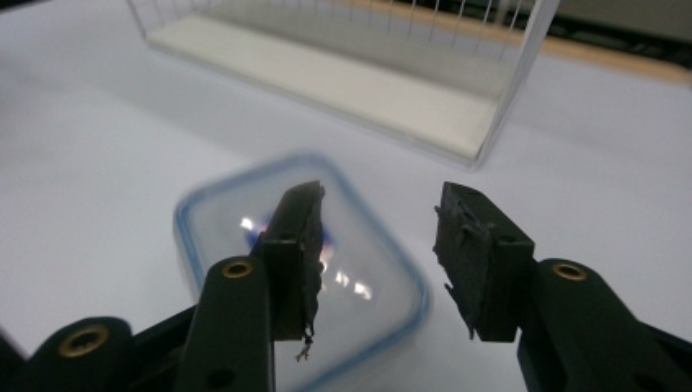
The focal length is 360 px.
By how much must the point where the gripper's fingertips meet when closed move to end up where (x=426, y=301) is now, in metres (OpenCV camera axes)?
(0.038, 0.054, 0.092)

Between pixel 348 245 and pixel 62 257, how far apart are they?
0.180 m

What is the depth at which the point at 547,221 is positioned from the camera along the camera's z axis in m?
0.245

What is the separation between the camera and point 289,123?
1.047 ft

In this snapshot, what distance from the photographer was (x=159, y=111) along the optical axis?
1.078ft

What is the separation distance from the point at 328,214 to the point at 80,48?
0.389m

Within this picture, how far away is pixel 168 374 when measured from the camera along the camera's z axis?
0.201ft

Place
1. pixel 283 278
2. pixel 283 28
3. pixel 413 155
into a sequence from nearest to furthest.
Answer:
pixel 283 278, pixel 413 155, pixel 283 28

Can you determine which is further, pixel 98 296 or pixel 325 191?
pixel 325 191

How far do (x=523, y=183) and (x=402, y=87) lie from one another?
139mm

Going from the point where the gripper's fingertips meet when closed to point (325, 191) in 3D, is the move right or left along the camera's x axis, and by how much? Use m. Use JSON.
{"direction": "left", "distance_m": 0.023}

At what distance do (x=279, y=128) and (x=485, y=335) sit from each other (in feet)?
0.877

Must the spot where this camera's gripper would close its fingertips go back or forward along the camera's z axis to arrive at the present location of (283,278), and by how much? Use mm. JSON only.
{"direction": "back", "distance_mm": 36}

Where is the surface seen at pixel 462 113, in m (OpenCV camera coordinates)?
(0.101, -0.071, 0.305)

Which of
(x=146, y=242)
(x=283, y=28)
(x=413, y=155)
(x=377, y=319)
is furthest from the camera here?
(x=283, y=28)

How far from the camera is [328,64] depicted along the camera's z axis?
0.361m

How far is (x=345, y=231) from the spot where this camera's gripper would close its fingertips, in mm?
127

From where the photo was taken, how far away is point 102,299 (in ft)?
0.666

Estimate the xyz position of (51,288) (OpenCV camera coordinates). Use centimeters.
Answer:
(-17.3, 5.5, 20.7)

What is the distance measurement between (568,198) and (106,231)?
1.069ft

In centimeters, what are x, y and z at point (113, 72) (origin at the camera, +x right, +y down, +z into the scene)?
(-24.8, -13.1, 37.6)

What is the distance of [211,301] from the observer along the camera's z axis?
2.43 inches

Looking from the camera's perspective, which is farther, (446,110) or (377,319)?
(446,110)

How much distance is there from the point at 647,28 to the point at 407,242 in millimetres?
1730

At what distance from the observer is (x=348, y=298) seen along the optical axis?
8.10 inches

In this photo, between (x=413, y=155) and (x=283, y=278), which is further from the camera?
(x=413, y=155)

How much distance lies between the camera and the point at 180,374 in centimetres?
4.7
